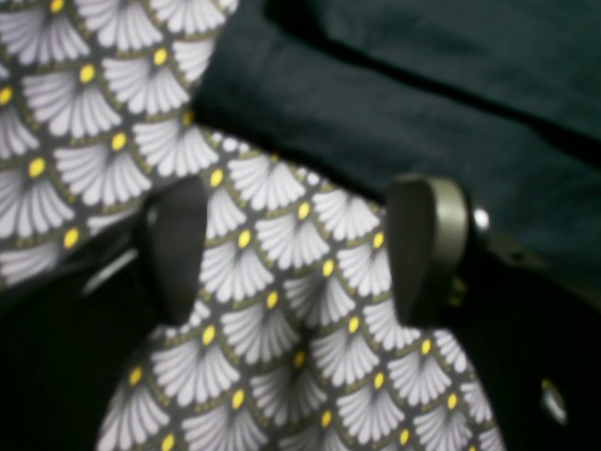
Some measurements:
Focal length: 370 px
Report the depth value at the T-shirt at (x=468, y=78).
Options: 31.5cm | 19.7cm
19.7cm
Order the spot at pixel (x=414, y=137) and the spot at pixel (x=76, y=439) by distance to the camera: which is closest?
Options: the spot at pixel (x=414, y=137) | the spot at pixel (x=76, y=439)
the spot at pixel (x=76, y=439)
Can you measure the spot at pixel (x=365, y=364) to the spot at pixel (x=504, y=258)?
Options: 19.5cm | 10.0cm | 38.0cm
10.0cm
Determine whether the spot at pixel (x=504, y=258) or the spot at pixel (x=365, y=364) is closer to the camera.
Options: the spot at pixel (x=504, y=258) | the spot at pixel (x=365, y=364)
the spot at pixel (x=504, y=258)
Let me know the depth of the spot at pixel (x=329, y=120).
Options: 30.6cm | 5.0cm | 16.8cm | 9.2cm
16.8cm
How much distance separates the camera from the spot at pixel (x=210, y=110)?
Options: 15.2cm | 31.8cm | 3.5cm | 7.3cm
15.2cm
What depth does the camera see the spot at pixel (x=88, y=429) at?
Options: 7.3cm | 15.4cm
7.3cm
